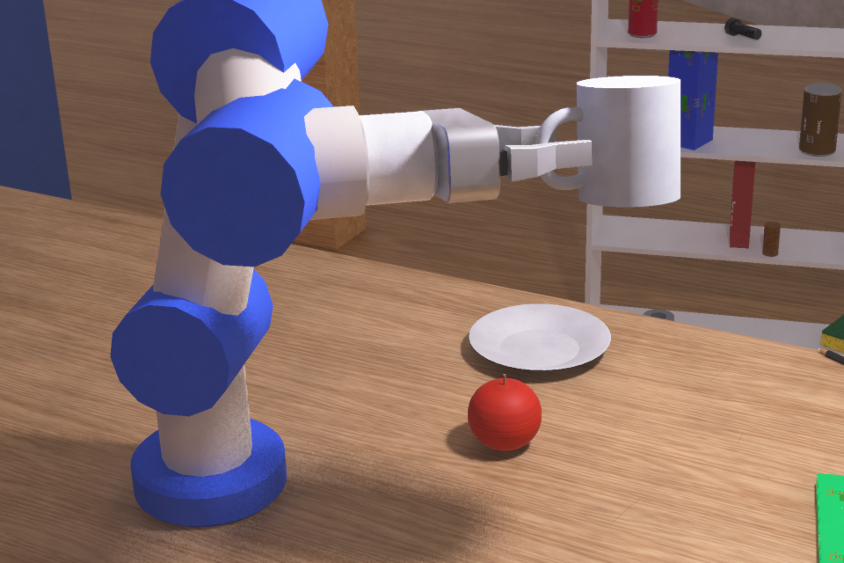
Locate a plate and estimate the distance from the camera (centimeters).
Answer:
[540, 337], 148.5 centimeters

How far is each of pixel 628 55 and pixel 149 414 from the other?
11.444 ft

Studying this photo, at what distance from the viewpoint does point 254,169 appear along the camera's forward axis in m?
0.943

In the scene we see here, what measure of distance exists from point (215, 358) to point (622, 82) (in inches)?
15.08

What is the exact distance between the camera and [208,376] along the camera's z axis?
45.05 inches

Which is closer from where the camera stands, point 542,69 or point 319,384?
point 319,384

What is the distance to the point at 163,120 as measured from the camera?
417.8cm

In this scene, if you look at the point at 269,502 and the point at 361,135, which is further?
the point at 269,502

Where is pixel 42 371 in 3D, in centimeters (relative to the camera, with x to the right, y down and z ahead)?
(-38.6, 9.2, 145.8)

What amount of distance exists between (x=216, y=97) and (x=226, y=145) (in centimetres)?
7.3

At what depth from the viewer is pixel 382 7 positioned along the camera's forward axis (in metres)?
5.255

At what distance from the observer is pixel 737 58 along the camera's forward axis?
4.567 metres

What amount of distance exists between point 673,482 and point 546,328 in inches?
11.74

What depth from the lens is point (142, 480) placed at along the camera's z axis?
1211 mm

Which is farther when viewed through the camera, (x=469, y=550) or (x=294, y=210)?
(x=469, y=550)

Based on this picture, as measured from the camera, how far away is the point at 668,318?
289.6 cm

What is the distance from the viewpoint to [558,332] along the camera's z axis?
58.84 inches

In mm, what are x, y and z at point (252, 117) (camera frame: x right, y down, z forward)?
(-112, -109, 952)
